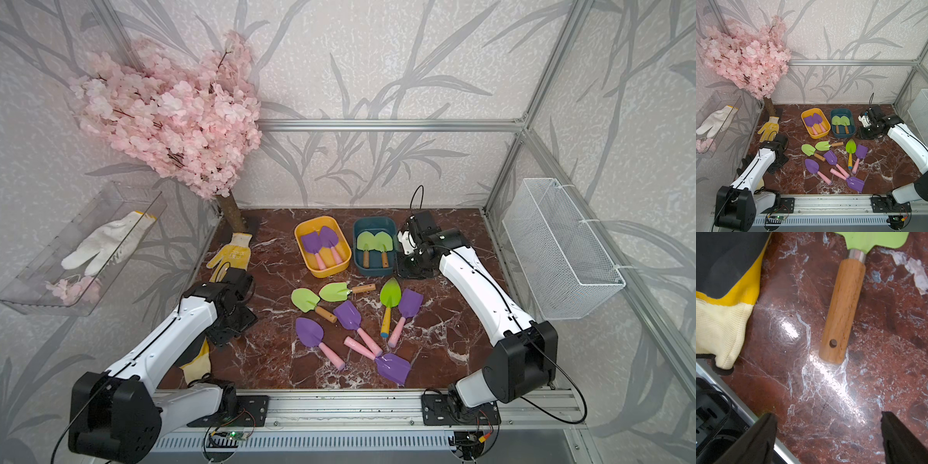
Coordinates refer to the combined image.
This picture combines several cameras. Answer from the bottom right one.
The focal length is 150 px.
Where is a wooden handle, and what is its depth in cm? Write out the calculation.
Position in the image: (842, 311)
Endpoints: (829, 306), (855, 312)
Apparent size = sqrt((855 - 829)^2 + (312 - 306)^2) = 27 px
Actual size ≈ 2.1 cm
Depth = focal length * actual size / apparent size = 150 * 2.1 / 27 = 11.7 cm
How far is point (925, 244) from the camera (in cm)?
12.7
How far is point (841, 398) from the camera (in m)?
0.173
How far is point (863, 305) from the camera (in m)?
0.145
